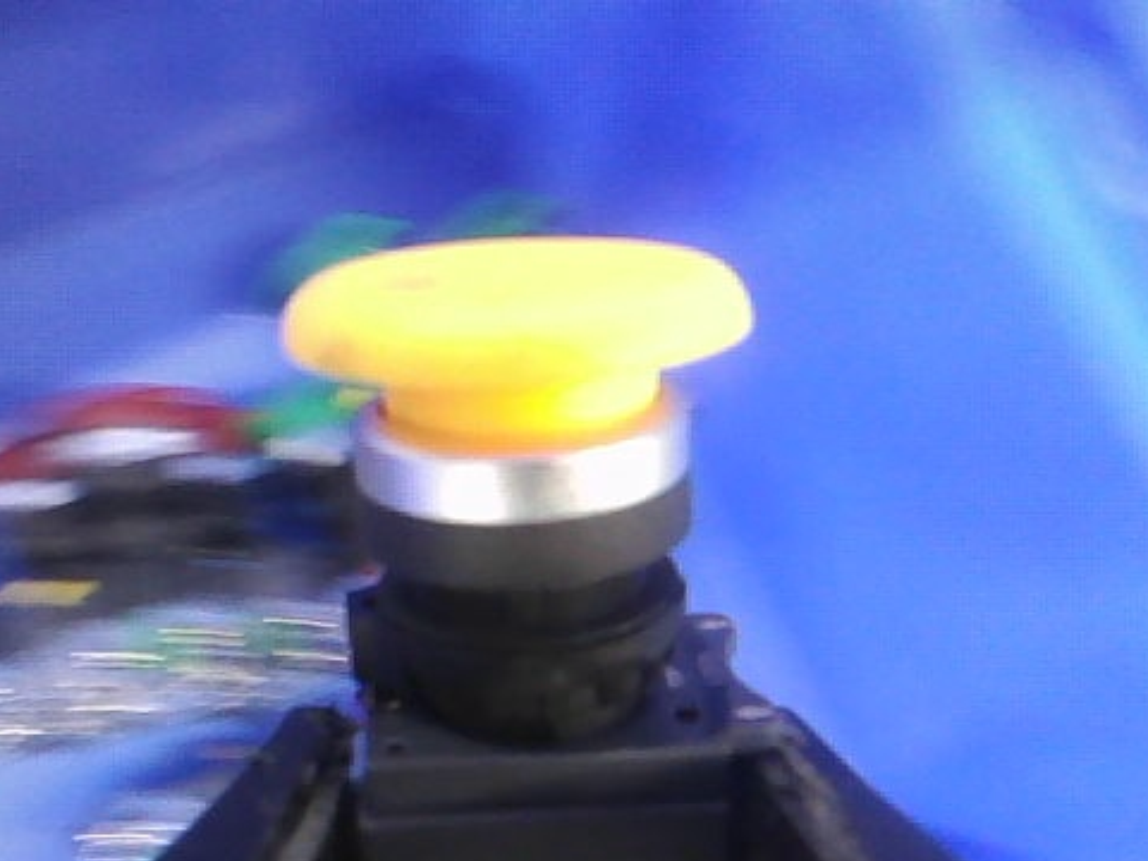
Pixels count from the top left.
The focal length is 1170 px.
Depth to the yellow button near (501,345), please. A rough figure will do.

Approximately 9 centimeters

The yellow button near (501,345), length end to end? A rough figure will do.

Approximately 4 centimeters

